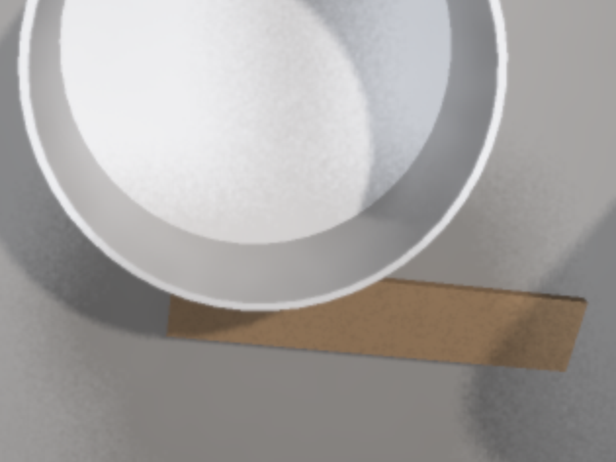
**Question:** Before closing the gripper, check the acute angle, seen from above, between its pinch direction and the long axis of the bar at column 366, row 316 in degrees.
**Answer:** 9°

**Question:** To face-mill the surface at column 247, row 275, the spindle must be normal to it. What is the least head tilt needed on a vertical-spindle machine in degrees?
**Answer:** 89°

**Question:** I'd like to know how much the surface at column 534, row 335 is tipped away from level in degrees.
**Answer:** 0°

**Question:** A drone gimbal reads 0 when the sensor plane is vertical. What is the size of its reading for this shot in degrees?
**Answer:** 68°

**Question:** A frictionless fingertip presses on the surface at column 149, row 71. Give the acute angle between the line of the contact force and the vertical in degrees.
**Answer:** 0°

